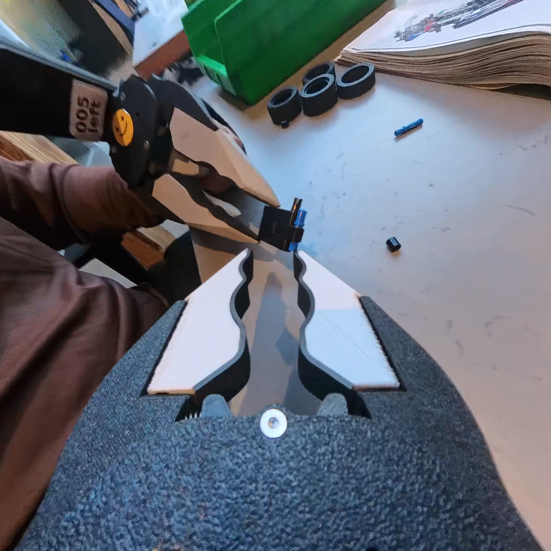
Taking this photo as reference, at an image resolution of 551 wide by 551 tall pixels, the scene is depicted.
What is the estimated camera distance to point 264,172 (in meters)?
0.28

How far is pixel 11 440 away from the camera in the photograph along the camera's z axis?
16.7cm

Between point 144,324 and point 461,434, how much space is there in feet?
1.03

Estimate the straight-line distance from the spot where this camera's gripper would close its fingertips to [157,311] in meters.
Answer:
0.24

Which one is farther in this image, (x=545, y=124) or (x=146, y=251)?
(x=146, y=251)

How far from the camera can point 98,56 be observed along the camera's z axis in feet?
12.76

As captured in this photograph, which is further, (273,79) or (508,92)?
(273,79)

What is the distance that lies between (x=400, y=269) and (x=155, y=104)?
0.21 meters

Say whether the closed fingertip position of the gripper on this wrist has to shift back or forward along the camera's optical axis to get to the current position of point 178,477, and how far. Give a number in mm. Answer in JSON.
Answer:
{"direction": "back", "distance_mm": 109}

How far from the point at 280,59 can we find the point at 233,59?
0.07m

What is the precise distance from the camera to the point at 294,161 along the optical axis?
261mm

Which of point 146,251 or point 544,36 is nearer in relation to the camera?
point 544,36

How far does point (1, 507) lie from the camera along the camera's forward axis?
15.4 cm

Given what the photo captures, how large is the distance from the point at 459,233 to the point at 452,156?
0.243 feet

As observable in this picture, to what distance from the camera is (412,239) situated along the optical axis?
0.17 metres

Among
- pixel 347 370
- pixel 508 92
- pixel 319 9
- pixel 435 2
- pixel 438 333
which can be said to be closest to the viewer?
pixel 347 370

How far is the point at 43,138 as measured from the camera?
67.0 cm

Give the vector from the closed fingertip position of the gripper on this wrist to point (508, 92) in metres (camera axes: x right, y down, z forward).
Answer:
(0.192, -0.137, 0.037)

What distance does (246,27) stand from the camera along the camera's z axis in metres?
0.29

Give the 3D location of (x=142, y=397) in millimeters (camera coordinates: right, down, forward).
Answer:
(-35, 32, 60)

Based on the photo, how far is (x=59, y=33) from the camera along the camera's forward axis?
365.1cm

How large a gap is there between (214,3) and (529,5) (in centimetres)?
45.3

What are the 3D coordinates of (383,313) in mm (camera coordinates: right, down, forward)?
(41, 14, 88)

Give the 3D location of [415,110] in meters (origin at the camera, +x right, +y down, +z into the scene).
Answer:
(0.135, -0.159, 0.222)

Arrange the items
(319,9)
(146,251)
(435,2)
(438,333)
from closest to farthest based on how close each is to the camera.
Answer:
(438,333) < (435,2) < (319,9) < (146,251)

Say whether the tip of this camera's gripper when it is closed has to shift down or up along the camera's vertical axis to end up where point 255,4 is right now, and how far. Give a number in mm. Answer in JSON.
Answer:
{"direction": "up", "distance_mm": 316}

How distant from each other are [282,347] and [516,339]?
5.12 inches
